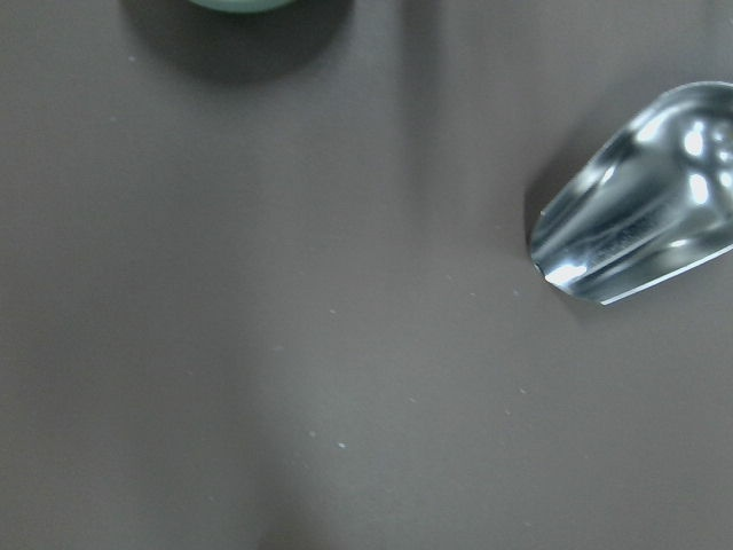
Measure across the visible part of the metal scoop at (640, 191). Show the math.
Physical size ≈ 9.5 cm
Edges: (615, 135), (677, 274)
Size in pixels = sqrt((677 - 615)^2 + (274 - 135)^2) = 152 px
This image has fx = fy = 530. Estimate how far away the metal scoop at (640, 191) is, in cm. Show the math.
Distance = focal length * physical size / size in pixels = 530 * 9.5 / 152 = 33.1 cm
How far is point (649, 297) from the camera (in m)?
0.35
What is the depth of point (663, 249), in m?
0.33
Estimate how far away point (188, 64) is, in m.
0.31
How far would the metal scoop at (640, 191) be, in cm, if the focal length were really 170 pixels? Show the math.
Distance = focal length * physical size / size in pixels = 170 * 9.5 / 152 = 10.6 cm
